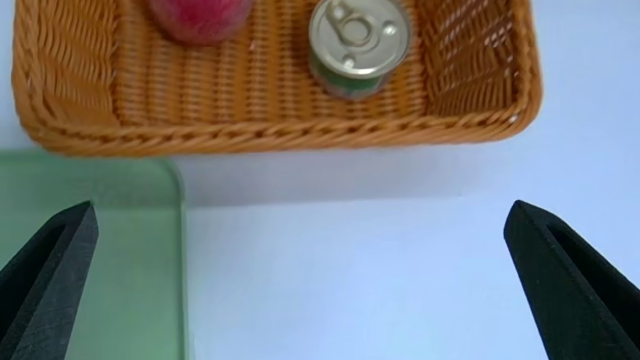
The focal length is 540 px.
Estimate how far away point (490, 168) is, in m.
0.387
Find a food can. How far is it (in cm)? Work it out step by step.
Pixel: (360, 33)
Endpoints: (310, 42), (409, 42)
Size in the image = 409 - 310 = 99 px
Real size ~ 6.4 cm
Depth = focal length * real size / size in the image = 540 * 6.4 / 99 = 34.9 cm
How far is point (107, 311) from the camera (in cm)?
34.8
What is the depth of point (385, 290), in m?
0.363
